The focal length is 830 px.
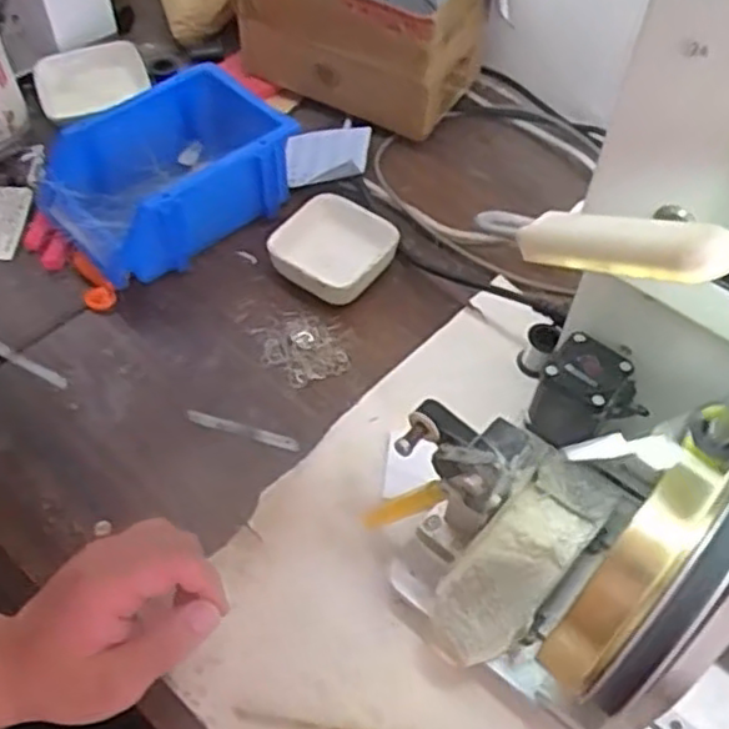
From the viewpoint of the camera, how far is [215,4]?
2.664 feet

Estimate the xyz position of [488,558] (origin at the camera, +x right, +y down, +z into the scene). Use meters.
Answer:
(0.076, 0.118, 0.507)

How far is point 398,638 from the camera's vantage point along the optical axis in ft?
1.647

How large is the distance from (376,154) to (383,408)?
28.7 cm

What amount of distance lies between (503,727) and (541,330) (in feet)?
0.897

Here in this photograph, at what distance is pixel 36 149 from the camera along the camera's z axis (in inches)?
26.72

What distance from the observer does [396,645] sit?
50.0cm

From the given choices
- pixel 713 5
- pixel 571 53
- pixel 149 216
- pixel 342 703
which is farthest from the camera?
pixel 571 53

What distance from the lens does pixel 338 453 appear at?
57.2 centimetres

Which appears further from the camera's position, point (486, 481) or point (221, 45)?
point (221, 45)

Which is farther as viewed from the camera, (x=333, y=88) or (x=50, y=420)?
(x=333, y=88)

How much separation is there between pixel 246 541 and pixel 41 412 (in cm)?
17.3

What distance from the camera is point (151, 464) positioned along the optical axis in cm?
56.2

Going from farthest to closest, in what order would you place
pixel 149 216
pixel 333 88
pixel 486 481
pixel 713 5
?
pixel 333 88, pixel 149 216, pixel 486 481, pixel 713 5

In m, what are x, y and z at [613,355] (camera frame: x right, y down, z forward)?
(0.147, -0.006, 0.491)

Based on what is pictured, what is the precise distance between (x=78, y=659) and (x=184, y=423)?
7.55 inches

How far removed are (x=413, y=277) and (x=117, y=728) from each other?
39.7cm

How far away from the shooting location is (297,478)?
0.559m

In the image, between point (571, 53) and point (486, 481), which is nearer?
point (486, 481)

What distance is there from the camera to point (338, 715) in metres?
0.476

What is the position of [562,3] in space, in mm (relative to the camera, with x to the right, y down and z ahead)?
(215, -392, 900)

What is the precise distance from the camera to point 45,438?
0.563 metres

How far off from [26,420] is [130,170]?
0.235 meters
